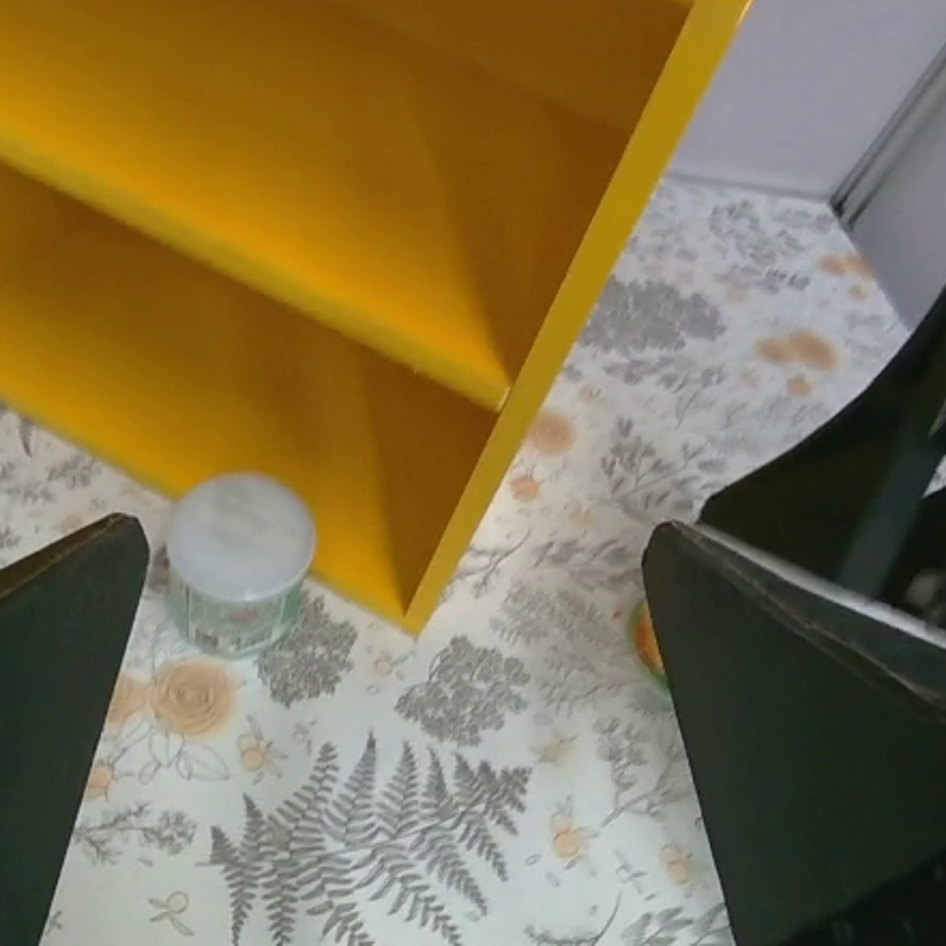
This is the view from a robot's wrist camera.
Camera distance of the short white-lidded can?
Its depth is about 38.5 cm.
Does the short white-lidded can lie left or right of the jaws?
Left for the short white-lidded can.
